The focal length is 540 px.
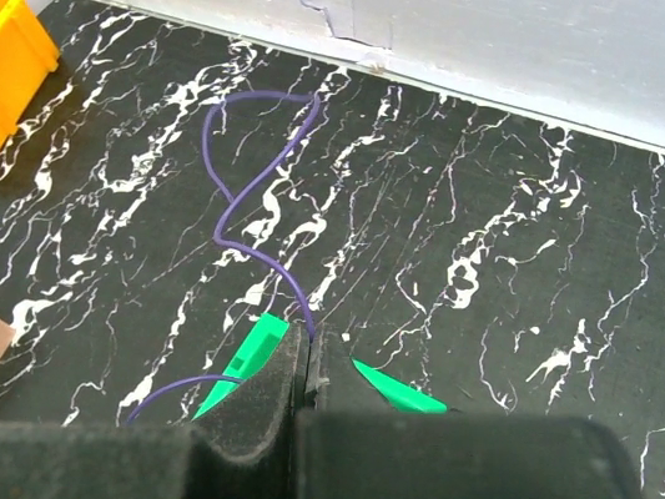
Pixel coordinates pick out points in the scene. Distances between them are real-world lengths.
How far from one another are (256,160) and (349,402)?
1.388ft

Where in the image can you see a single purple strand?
[236, 195]

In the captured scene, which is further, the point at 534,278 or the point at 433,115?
the point at 433,115

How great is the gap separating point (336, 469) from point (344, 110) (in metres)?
0.500

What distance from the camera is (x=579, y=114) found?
1.560ft

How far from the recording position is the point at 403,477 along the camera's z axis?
3.1 cm

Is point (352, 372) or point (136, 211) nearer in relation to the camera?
point (352, 372)

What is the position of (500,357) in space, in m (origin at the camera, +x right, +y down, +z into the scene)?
(0.118, 0.076, 0.374)

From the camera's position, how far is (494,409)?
357mm

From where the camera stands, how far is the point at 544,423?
33mm

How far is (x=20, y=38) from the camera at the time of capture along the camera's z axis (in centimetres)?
52.9

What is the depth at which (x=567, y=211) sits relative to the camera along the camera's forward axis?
0.430 metres

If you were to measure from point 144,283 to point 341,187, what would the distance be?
0.181m

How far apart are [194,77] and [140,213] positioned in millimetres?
167

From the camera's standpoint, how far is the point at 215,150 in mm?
503

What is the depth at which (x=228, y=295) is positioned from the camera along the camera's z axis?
42.3 centimetres

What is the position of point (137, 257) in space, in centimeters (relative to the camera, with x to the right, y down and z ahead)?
(-16.1, 0.7, 45.0)

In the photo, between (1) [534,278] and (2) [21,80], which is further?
(2) [21,80]
